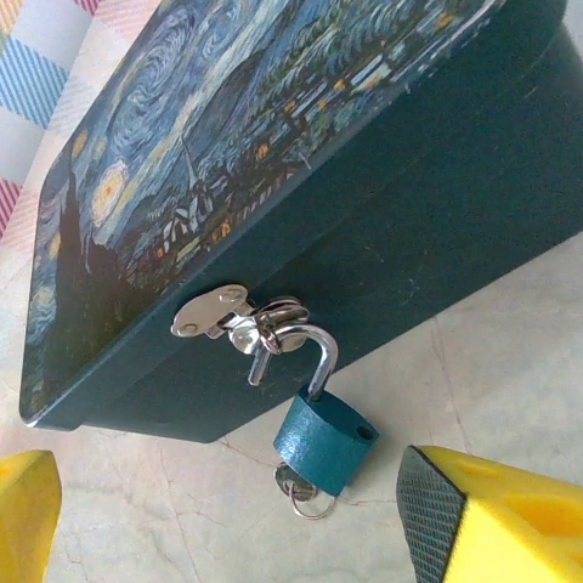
**If I add a logo on one half, which half keeps it off the part of the tin seen at (446, 207), left or right? Return JSON.**
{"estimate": "left"}

**Which way should the tin seen at (446, 207) slide to reach the nearer side edge of the photo, right or left? Return JSON.**
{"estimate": "right"}

